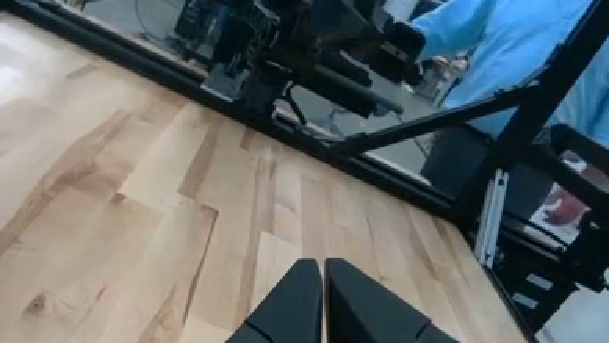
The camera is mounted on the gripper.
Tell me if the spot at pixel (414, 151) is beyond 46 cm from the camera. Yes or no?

yes

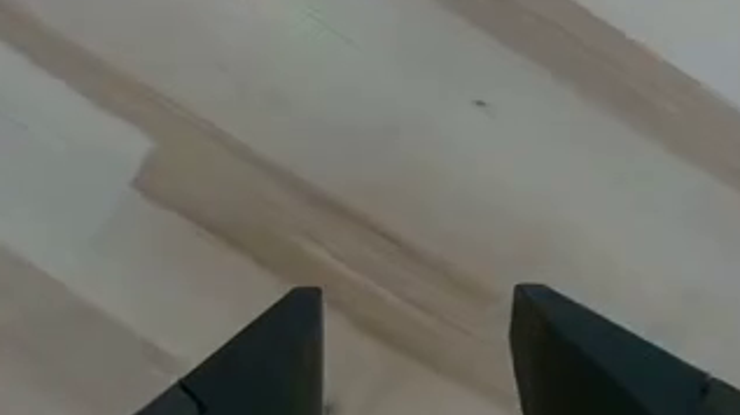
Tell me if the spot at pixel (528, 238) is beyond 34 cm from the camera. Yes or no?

no

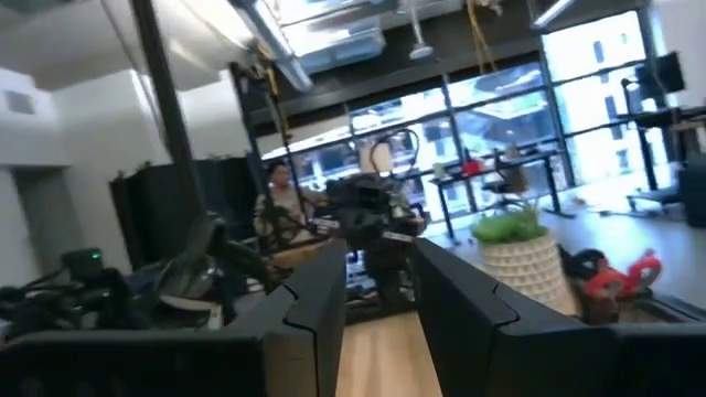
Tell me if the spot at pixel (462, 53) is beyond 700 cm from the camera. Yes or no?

no

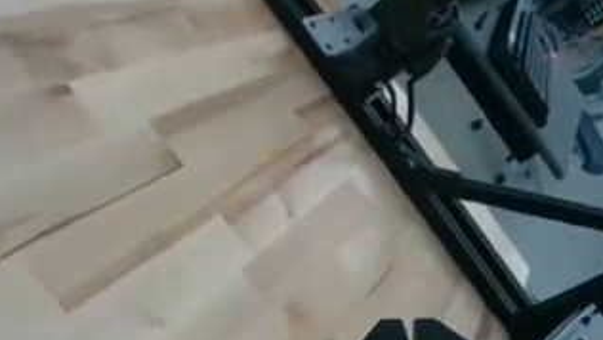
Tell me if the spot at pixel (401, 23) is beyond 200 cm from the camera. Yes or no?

no

